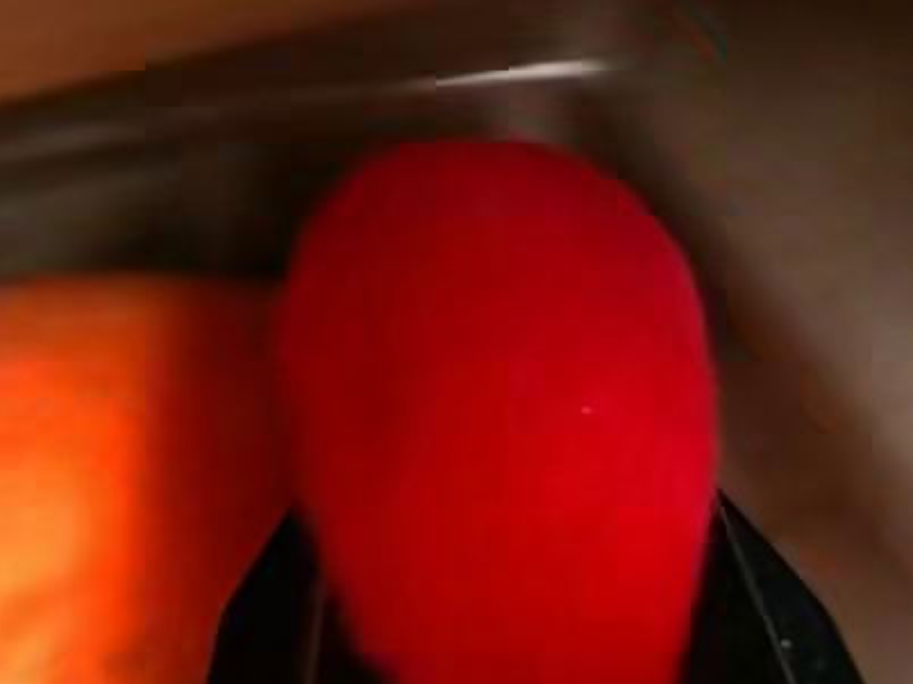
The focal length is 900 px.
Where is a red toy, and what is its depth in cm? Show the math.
Location: (498, 376)
Opposite edges: (305, 505), (709, 505)
Apparent size = 709 - 305 = 404 px
Real size ~ 3.0 cm
Distance = focal length * real size / apparent size = 900 * 3.0 / 404 = 6.7 cm
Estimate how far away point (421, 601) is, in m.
0.06
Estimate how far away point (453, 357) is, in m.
0.06
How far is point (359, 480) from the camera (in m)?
0.07
